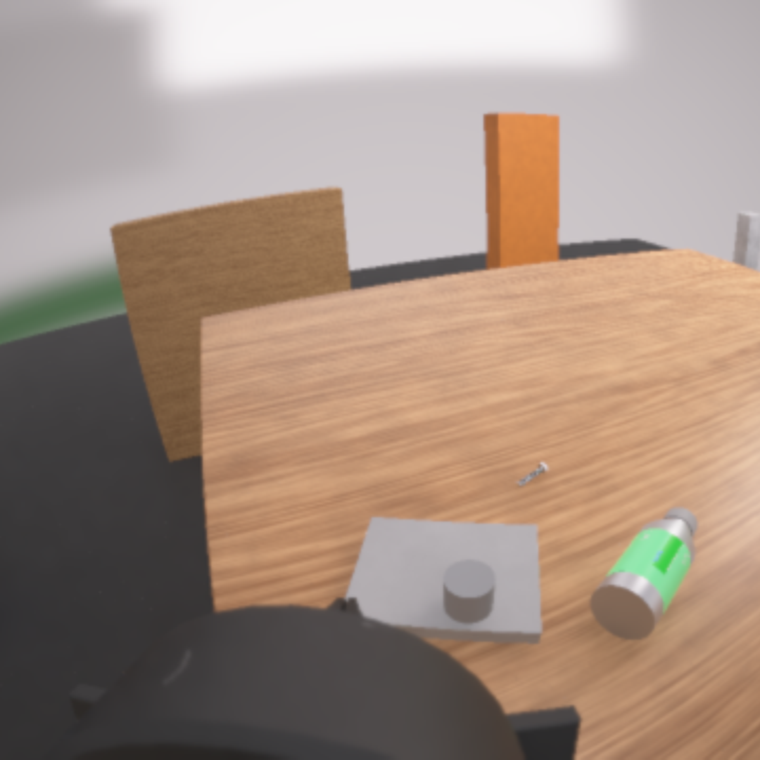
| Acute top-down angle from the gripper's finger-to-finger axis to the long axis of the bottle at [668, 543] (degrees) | 44 |
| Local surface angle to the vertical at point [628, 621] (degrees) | 0 |
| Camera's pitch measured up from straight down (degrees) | 64 |
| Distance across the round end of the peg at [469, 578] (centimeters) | 3.5 |
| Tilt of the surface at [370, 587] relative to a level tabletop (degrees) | 0 |
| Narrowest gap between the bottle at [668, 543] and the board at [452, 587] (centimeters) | 3.5 |
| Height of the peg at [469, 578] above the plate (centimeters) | 2.8 |
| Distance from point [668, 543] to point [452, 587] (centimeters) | 15.6 |
